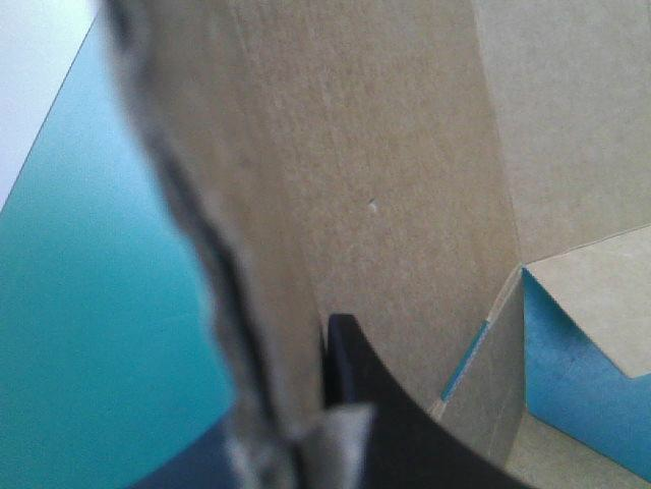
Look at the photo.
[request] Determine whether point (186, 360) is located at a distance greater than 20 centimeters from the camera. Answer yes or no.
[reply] Yes
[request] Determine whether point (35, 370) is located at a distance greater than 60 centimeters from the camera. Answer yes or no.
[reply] No
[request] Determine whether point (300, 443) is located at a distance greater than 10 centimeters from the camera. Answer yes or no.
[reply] No
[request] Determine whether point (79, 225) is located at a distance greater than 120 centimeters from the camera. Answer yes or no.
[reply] No
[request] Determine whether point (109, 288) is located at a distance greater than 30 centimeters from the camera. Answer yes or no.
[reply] Yes
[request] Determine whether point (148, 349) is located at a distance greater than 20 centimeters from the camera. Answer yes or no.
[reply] Yes
